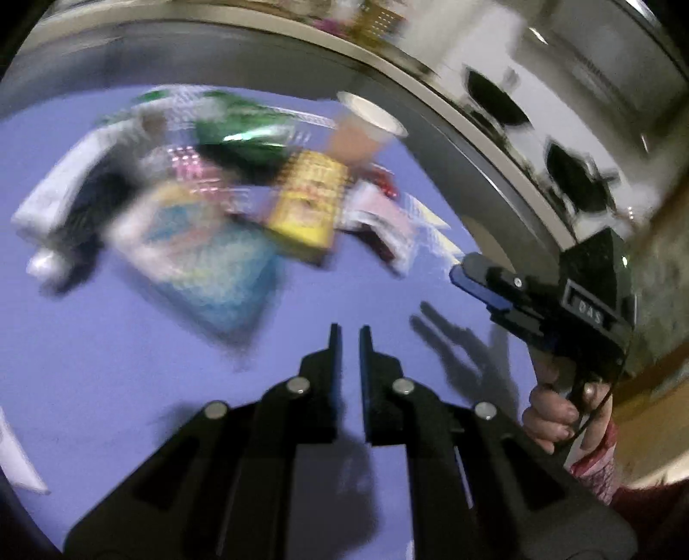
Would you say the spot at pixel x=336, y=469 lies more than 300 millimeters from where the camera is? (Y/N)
N
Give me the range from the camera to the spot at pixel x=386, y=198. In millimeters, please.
251
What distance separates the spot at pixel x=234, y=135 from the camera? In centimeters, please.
16.5
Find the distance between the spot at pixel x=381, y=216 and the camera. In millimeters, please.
234
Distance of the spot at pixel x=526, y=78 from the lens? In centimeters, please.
72.9
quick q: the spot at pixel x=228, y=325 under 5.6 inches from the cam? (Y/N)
Y
